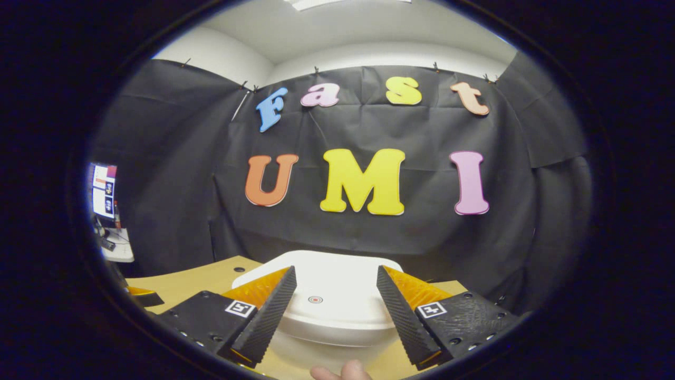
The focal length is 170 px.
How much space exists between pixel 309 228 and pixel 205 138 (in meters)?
0.713

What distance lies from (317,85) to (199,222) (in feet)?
3.084

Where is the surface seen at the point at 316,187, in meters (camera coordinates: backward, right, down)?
(-0.640, -0.089, -0.032)

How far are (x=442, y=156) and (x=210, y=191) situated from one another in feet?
3.300

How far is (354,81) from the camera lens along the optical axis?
62.2cm

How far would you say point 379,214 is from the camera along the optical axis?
1.845 feet

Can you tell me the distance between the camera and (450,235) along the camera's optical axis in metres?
0.489

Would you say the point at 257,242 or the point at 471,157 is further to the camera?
the point at 257,242

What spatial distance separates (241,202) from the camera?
2.230ft

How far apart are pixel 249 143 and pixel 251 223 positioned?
0.419 meters

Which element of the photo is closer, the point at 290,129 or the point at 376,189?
the point at 376,189

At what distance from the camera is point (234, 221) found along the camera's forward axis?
2.232 feet

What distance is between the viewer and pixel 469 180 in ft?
1.534

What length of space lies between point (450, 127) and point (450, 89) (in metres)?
0.241

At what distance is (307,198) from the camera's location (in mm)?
644

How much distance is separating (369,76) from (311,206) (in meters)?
0.738

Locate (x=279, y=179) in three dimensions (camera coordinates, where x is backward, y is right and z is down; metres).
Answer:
(-0.666, -0.250, -0.072)

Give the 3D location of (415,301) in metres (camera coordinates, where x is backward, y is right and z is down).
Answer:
(-0.074, 0.046, 0.073)

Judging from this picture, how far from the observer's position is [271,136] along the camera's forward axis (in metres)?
0.667

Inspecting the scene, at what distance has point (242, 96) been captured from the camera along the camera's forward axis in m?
0.631
